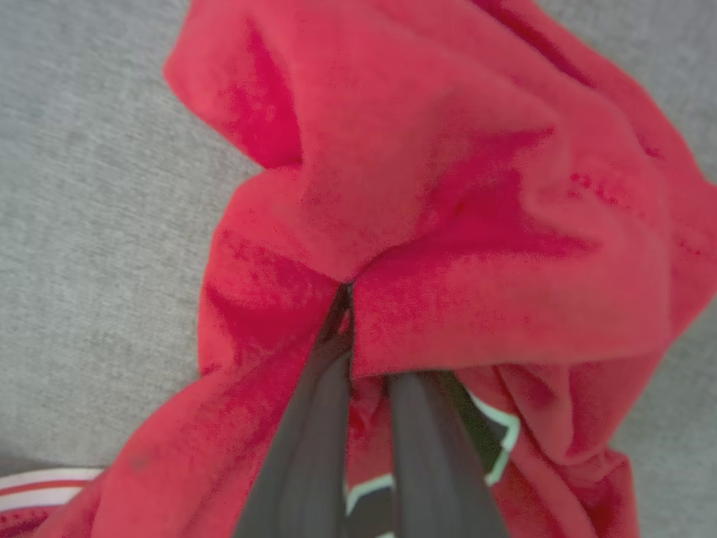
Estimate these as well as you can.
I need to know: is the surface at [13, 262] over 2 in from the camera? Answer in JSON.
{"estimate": true}
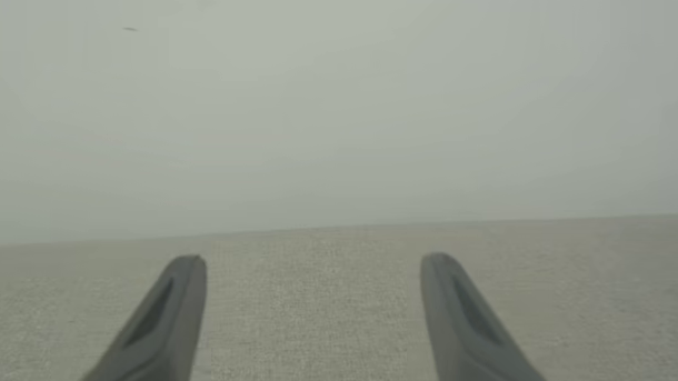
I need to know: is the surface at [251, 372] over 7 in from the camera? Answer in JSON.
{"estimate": true}
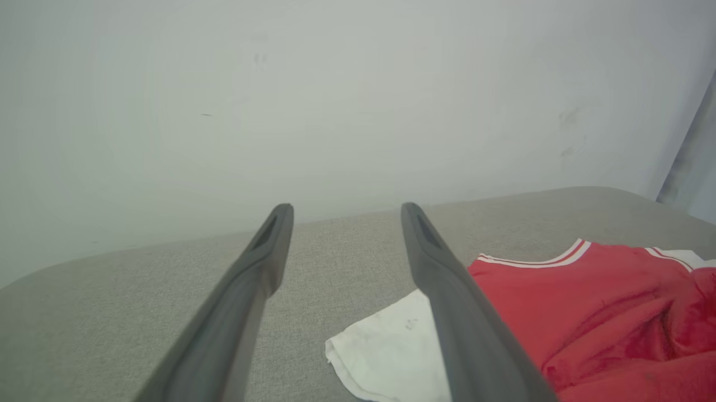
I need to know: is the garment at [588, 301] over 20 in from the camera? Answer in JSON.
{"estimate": false}
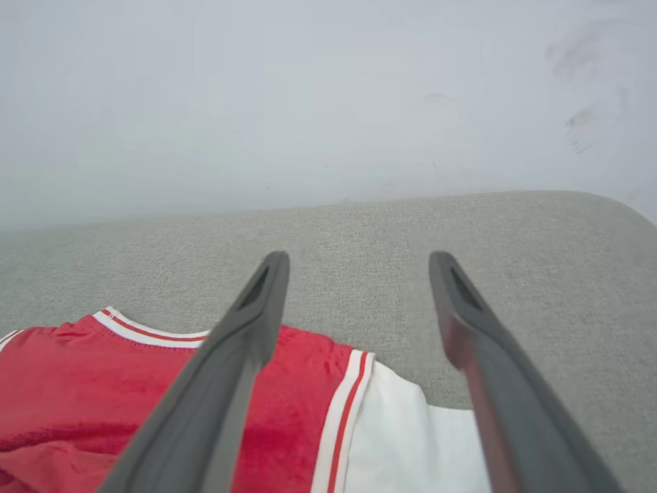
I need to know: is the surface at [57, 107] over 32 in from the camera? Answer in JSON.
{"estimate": false}
